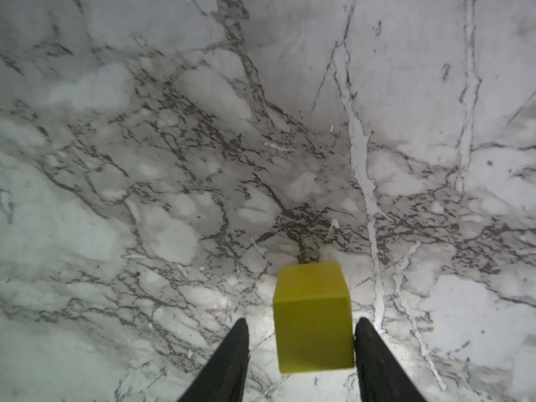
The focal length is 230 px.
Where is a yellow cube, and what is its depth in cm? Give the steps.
Pixel: (311, 296)
Edge pixels: (274, 320), (351, 313)
Apparent size = √((351 − 274)² + (320 − 313)²) = 77 px
Real size ≈ 2.9 cm
Distance from the camera = focal length × real size ÷ apparent size = 230 × 2.9 ÷ 77 = 8.7 cm
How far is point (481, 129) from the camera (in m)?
0.10
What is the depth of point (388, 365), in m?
0.07
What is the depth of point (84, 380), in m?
0.13
